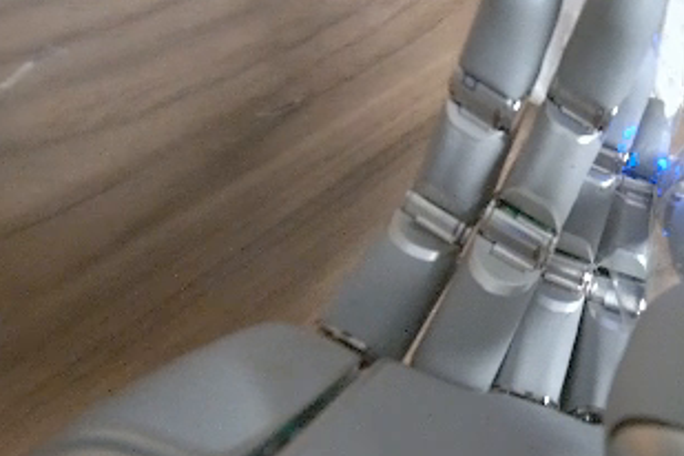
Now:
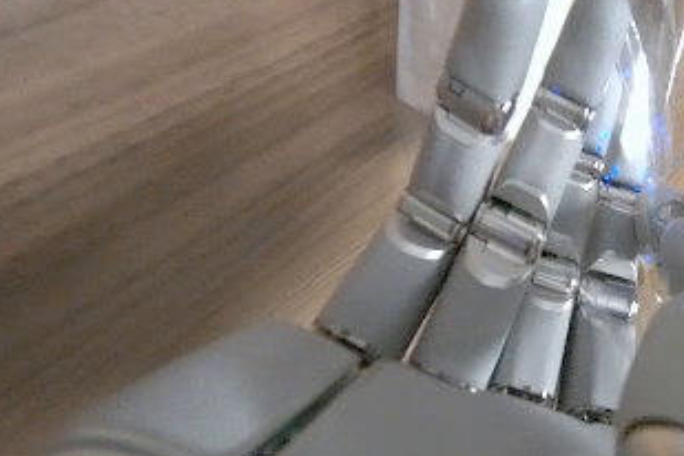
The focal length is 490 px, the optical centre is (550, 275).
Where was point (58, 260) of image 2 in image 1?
[382, 209]
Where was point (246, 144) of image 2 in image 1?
hidden
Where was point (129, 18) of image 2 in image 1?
[440, 38]
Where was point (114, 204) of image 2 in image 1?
[413, 170]
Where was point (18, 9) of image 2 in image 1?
[391, 39]
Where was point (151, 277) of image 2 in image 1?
hidden
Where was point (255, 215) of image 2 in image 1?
hidden
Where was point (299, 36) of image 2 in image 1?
hidden
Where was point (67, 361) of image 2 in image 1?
hidden
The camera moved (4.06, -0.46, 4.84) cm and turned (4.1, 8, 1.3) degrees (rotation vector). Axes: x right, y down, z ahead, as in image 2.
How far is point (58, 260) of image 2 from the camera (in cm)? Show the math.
Same point in image 1: (382, 209)
Lens distortion: small
With the camera's turn undone = (382, 209) rotated by (-4.1, -8, -1.3) degrees = (301, 246)
Disparity in x = 301 - 58 = 243 px
Pixels from centre = 301 - 550 = -249 px
Depth = (focal length * move right - pixels from centre * move ahead) / disparity = (490 * 4.06 - (-249) * 4.84) / 243 = (1989.4 - (-1205.16)) / 243 = 3194.56 / 243 = 13.1 cm
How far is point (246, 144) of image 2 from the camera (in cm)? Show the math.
Same point in image 1: hidden, so can't triangulate
Depth by eye ≈ 16.0 cm
